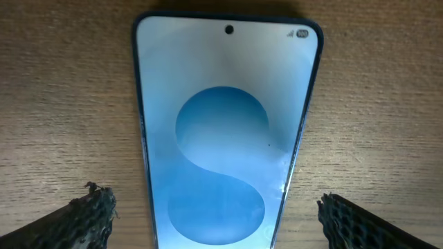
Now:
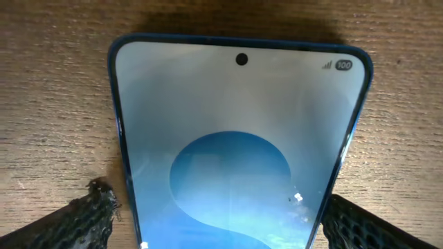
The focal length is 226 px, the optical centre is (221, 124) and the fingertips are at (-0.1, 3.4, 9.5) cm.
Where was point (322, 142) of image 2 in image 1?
[289, 96]
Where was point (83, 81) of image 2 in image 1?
[108, 50]
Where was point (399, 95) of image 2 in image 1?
[348, 60]
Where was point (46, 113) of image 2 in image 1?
[77, 76]
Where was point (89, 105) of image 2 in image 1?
[112, 70]
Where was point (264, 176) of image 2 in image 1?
[247, 124]
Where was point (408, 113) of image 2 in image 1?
[356, 75]
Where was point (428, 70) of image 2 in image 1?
[367, 41]
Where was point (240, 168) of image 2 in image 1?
[228, 117]
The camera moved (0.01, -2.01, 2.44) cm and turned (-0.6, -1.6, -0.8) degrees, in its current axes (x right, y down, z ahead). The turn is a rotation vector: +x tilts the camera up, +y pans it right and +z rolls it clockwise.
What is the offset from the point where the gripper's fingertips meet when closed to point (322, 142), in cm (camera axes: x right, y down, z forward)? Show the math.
In image 1: (289, 96)
Lens distortion: small
Without the rotation = (289, 96) rotated by (0.6, 1.6, 0.8) degrees = (296, 94)
Shift in y = 94 − 142 = -48 px
Pixels from centre = 94 − 124 = -30 px
Depth = (focal length × move down − pixels from centre × move ahead) / shift = (226 × (-2.01) − (-30) × 2.44) / (-48) = (-454.26 − (-73.2)) / (-48) = -381.06 / (-48) = 7.9 cm
Right of the camera = (x − centre x) × depth / focal length = (322 − 221) × 7.9 / 226 = 3.5 cm
Down from the camera = (y − centre y) × depth / focal length = (142 − 124) × 7.9 / 226 = 0.6 cm
Offset = (right, down, depth) − fingertips = (3.5, 0.6, 7.9) − (-0.1, 3.4, 9.5) = (3.6, -2.8, -1.6) cm
Between the fingers? no
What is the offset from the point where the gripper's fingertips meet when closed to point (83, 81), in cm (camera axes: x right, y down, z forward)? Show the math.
In image 1: (108, 50)
Lens distortion: small
Without the rotation = (108, 50) rotated by (0.6, 1.6, 0.8) degrees = (116, 47)
Shift in y = 47 − 81 = -34 px
Pixels from centre = 47 − 124 = -77 px
Depth = (focal length × move down − pixels from centre × move ahead) / shift = (226 × (-2.01) − (-77) × 2.44) / (-34) = (-454.26 − (-187.88)) / (-34) = -266.38 / (-34) = 7.8 cm
Right of the camera = (x − centre x) × depth / focal length = (83 − 221) × 7.8 / 226 = -4.8 cm
Down from the camera = (y − centre y) × depth / focal length = (81 − 124) × 7.8 / 226 = -1.5 cm
Offset = (right, down, depth) − fingertips = (-4.8, -1.5, 7.8) − (-0.1, 3.4, 9.5) = (-4.7, -4.9, -1.7) cm
Between the fingers? no
